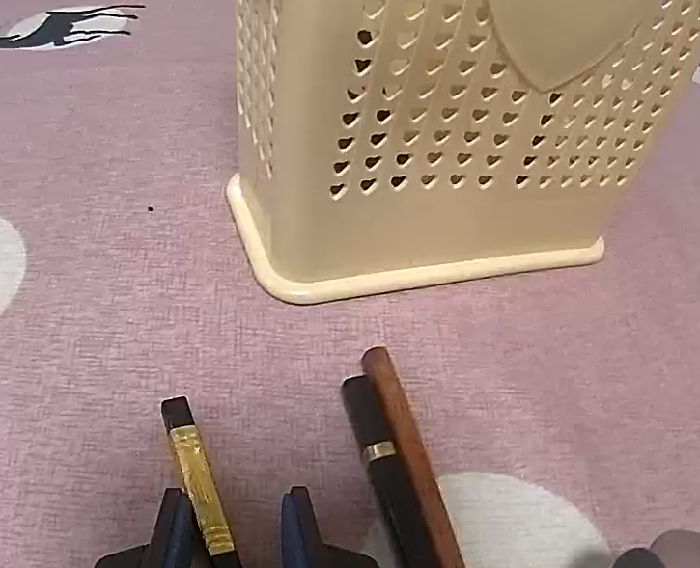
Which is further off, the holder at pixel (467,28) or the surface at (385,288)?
the surface at (385,288)
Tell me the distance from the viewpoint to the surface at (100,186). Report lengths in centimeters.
approx. 19.3 cm
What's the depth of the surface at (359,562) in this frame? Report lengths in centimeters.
approx. 9.1 cm
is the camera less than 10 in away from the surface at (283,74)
yes
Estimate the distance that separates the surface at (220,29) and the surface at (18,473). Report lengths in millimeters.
approx. 260 mm
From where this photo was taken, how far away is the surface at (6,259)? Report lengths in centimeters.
approx. 16.3 cm
